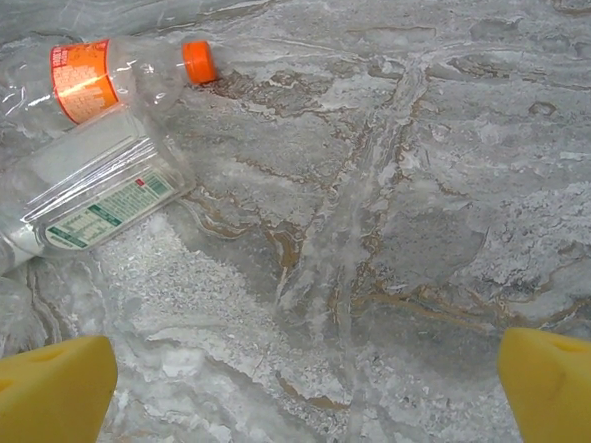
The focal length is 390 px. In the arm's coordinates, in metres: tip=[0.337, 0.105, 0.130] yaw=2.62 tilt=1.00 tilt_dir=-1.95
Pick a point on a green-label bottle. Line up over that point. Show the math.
Green-label bottle: pixel (102, 198)
Going straight down, the gripper lands at: (359, 393)
Offset right in the image ~ -0.135 m
Offset up in the image ~ 0.103 m
Image right, in the arm's axes = (cos(yaw), sin(yaw)) = (cos(2.62), sin(2.62)) = (-0.867, 0.498)
Image up, in the arm's axes = (-sin(yaw), cos(yaw)) = (-0.498, -0.867)
Move = offset right * image right + offset up * image up = -0.135 * (-0.867, 0.498) + 0.103 * (-0.498, -0.867) = (0.066, -0.157) m
New position = tip + move = (0.337, 0.105) + (0.066, -0.157) = (0.403, -0.052) m
Distance to move = sqrt(0.066**2 + (-0.157)**2) = 0.170 m
Lined up before the move (within 0.02 m)? 0.170 >= 0.02, so no
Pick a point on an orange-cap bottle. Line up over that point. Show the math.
Orange-cap bottle: pixel (102, 74)
Going straight down, the gripper lands at: (359, 393)
Offset right in the image ~ -0.159 m
Offset up in the image ~ 0.206 m
Image right, in the arm's axes = (cos(yaw), sin(yaw)) = (cos(2.62), sin(2.62)) = (-0.867, 0.498)
Image up, in the arm's axes = (-sin(yaw), cos(yaw)) = (-0.498, -0.867)
Move = offset right * image right + offset up * image up = -0.159 * (-0.867, 0.498) + 0.206 * (-0.498, -0.867) = (0.035, -0.258) m
New position = tip + move = (0.337, 0.105) + (0.035, -0.258) = (0.372, -0.153) m
Distance to move = sqrt(0.035**2 + (-0.258)**2) = 0.260 m
Lined up before the move (within 0.02 m)? 0.260 >= 0.02, so no
